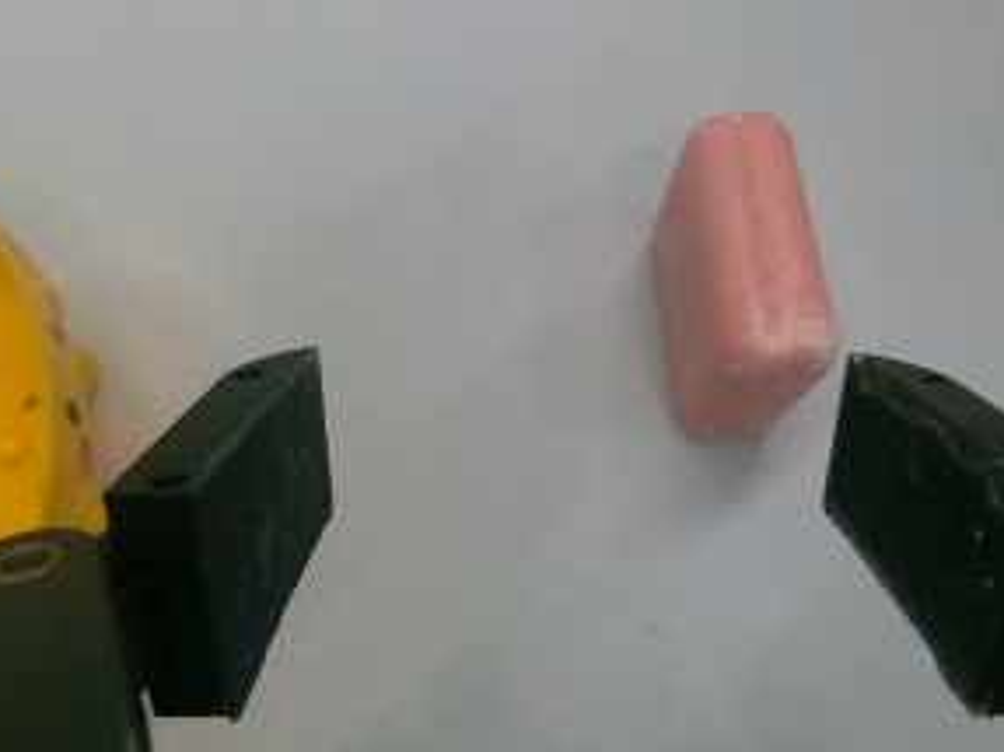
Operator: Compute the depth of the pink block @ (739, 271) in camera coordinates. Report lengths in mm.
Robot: Looks like 183 mm.
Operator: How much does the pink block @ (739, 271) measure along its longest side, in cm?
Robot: 8.6 cm.
